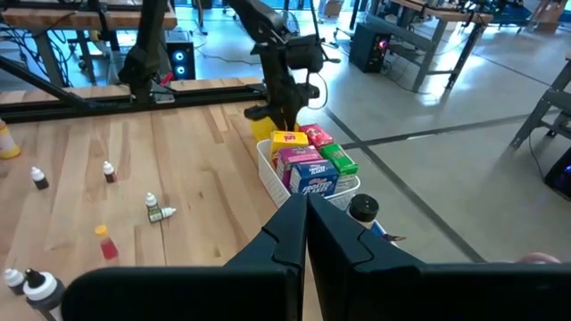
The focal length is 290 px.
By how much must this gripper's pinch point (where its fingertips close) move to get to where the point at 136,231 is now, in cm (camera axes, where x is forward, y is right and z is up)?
(39.7, -27.0, -10.9)

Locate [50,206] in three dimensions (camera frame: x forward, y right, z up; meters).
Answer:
(0.525, -0.427, -0.088)

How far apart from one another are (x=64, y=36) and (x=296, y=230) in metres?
3.614

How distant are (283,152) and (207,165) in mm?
223

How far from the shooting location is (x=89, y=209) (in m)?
0.528

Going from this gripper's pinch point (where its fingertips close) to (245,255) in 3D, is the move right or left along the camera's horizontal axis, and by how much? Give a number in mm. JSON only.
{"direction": "left", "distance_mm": 19}

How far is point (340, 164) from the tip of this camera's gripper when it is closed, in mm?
413

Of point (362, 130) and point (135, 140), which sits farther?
point (362, 130)

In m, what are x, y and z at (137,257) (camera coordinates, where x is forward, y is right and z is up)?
(0.468, -0.237, -0.160)

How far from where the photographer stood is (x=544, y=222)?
1854mm

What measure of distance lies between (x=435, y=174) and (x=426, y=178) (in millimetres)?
113

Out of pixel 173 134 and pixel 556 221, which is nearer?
pixel 173 134

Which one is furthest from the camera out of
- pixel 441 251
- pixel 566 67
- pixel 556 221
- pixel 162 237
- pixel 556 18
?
pixel 556 18

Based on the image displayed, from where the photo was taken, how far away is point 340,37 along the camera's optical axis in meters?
4.495

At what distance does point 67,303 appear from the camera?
3.5 cm

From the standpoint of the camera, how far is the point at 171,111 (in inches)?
32.71

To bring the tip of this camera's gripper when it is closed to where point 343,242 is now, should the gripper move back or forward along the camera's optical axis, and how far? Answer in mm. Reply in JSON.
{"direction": "back", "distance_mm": 41}

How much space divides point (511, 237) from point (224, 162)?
1888mm

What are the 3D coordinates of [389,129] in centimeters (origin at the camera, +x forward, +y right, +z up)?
(253.3, 92.1, 25.2)

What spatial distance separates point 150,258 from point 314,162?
31.4 centimetres

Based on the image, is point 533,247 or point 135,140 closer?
point 135,140

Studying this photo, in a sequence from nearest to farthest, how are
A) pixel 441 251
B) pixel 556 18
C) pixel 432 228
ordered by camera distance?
1. pixel 441 251
2. pixel 432 228
3. pixel 556 18

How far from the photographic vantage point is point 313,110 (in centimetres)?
265.3

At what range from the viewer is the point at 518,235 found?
1739 mm

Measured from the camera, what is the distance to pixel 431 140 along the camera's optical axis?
2.477 m

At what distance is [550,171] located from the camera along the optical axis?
2177 mm

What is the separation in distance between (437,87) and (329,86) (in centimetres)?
133.0
